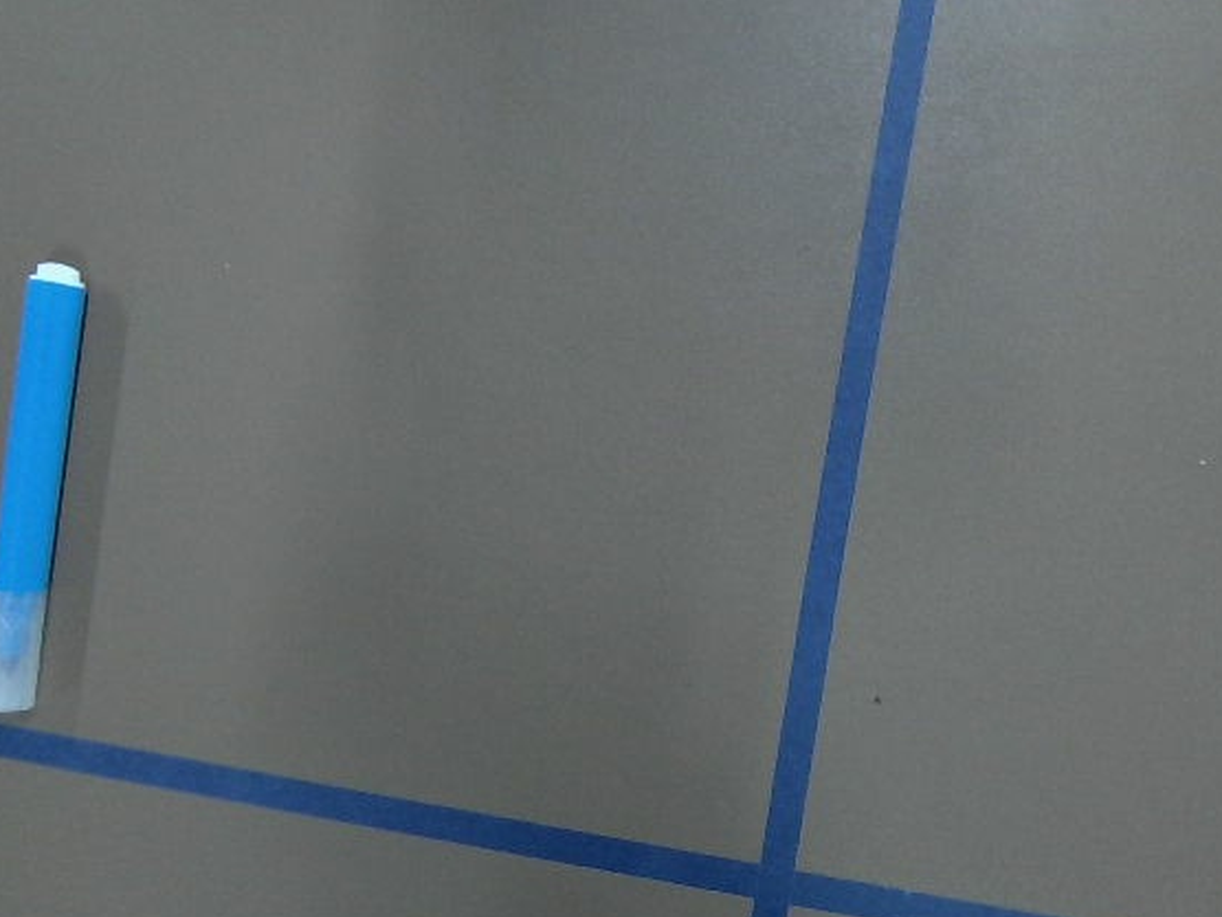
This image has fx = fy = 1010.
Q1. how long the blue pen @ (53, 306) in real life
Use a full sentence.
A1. Measured along its longest side, the blue pen @ (53, 306) is about 133 mm.

